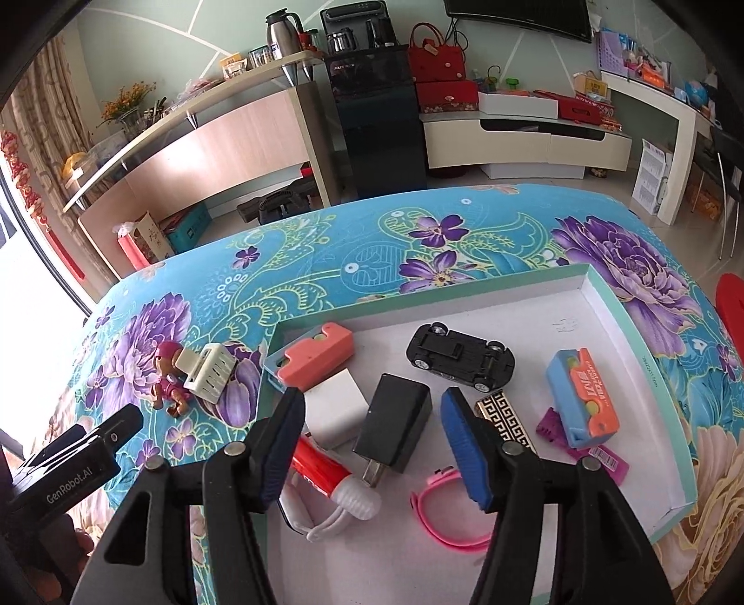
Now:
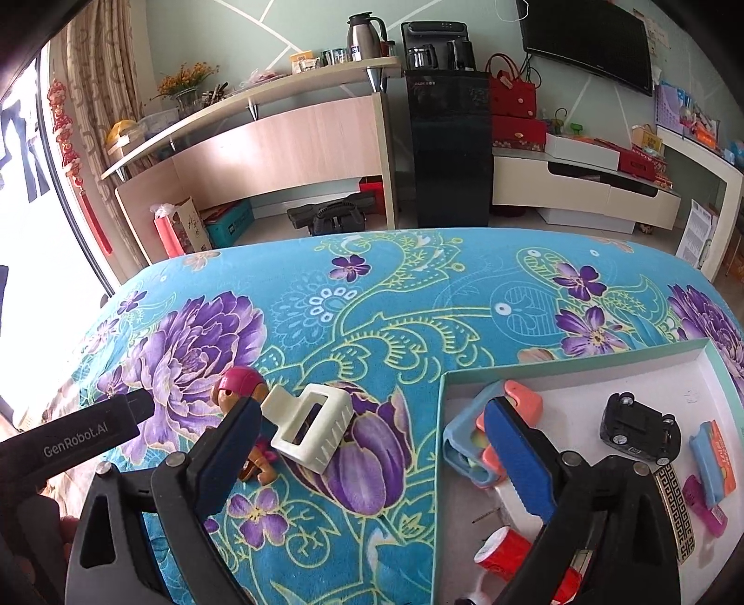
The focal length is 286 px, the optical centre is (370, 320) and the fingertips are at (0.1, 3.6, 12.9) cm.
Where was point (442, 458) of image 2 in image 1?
[270, 380]
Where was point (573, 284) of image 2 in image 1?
[429, 234]
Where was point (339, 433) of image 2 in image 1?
[225, 375]
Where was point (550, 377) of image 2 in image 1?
[370, 316]
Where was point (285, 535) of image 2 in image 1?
[194, 447]
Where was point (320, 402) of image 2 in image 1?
[208, 354]
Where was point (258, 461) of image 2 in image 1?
[177, 398]
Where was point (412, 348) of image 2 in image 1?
[277, 309]
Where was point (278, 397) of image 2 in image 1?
[185, 354]
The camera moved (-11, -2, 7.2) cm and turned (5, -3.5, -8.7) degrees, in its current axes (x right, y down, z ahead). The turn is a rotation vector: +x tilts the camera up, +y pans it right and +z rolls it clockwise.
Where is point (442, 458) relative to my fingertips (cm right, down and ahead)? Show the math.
Same point in image 1: (270, 380)
Lens distortion: too large to triangulate
Depth by eye ≈ 13.6 cm
Right of the camera ≈ 3.8 cm
Down from the camera ≈ 7.3 cm
From the fingertips = (right, down, depth) − fingertips = (3.8, 7.3, 13.6) − (0.1, 3.6, 12.9) = (3.7, 3.7, 0.7) cm
Between the fingers? no
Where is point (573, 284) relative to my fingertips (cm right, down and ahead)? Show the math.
Same point in image 1: (429, 234)
Lens distortion: too large to triangulate
Depth by eye ≈ 23.6 cm
Right of the camera ≈ 20.7 cm
Down from the camera ≈ -3.7 cm
From the fingertips = (right, down, depth) − fingertips = (20.7, -3.7, 23.6) − (0.1, 3.6, 12.9) = (20.6, -7.3, 10.7) cm
Between the fingers? no
